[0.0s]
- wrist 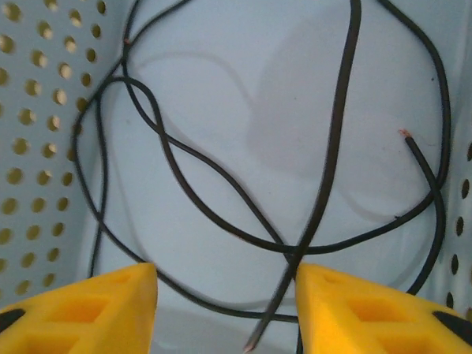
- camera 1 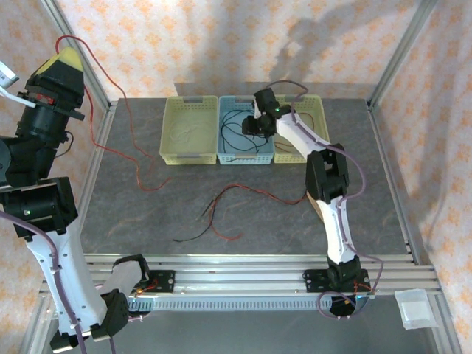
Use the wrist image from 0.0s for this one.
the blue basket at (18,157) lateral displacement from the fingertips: Left: 10.2 centimetres.
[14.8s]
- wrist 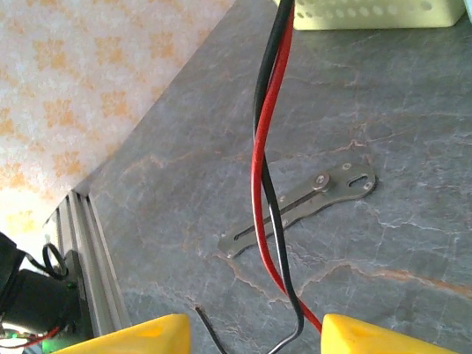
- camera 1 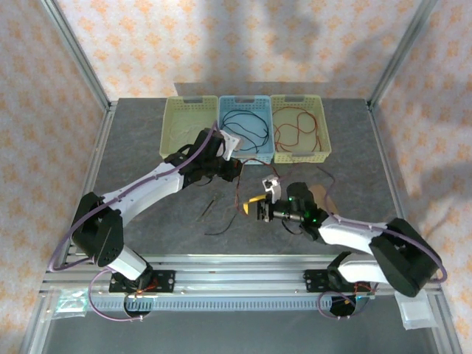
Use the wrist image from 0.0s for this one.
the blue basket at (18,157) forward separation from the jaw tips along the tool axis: 6.7 centimetres.
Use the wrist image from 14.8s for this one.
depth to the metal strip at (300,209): 25.1 centimetres.
